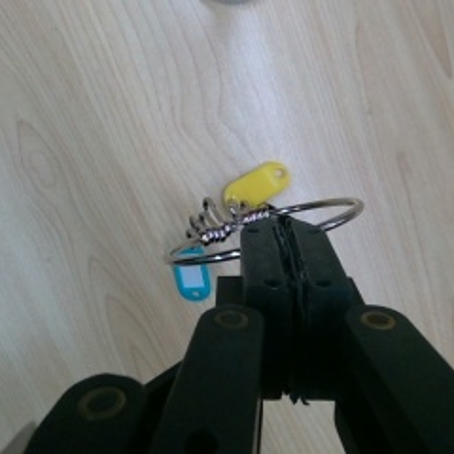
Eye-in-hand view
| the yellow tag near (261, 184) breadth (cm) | 2.3 |
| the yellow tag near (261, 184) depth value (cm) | 27.7 |
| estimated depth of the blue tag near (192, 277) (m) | 0.270 |
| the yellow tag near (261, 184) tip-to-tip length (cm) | 4.4 |
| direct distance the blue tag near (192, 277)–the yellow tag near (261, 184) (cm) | 7.7 |
